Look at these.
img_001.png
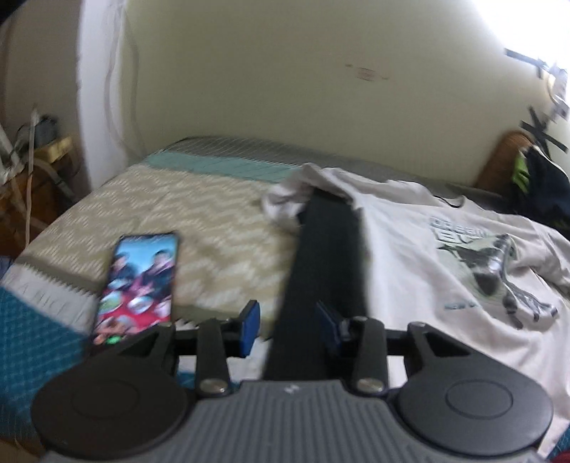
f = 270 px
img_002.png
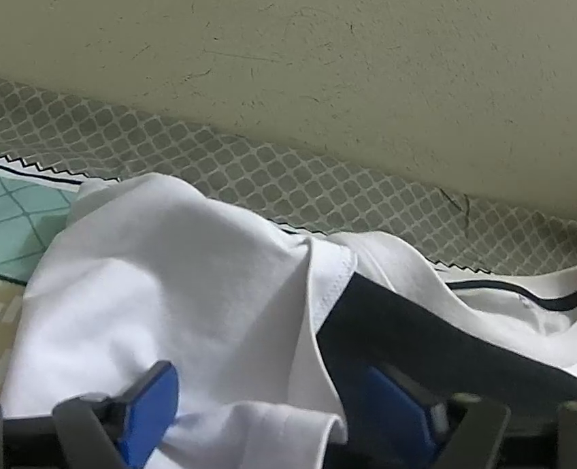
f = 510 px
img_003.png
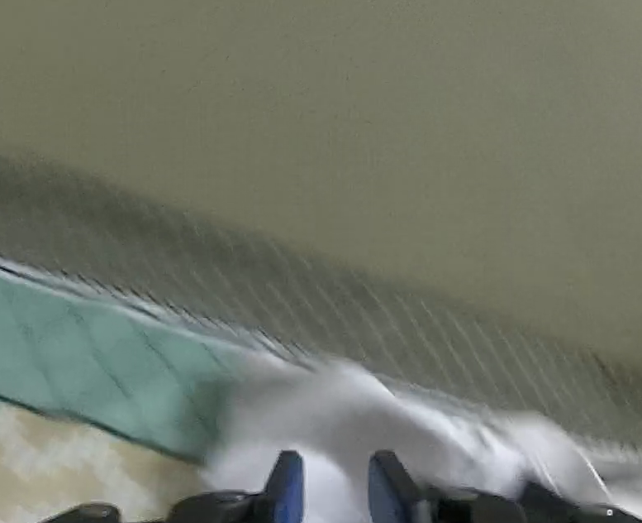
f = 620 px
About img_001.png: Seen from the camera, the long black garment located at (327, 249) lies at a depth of 27.2cm.
